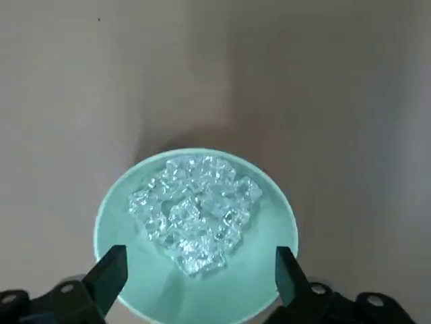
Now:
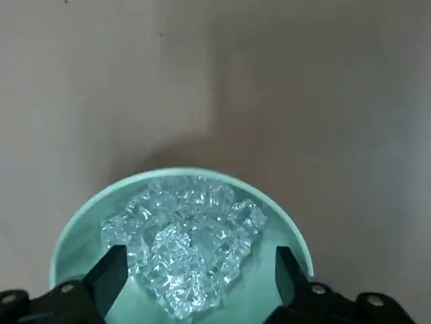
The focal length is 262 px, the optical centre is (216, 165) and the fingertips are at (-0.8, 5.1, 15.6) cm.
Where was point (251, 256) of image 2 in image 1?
[250, 225]
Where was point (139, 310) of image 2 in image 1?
[157, 270]
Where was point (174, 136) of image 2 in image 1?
[192, 123]
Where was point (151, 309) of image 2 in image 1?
[167, 269]
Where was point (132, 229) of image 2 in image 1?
[152, 201]
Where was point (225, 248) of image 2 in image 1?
[229, 217]
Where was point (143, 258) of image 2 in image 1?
[161, 226]
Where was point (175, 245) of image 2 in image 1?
[187, 215]
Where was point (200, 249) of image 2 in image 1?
[208, 220]
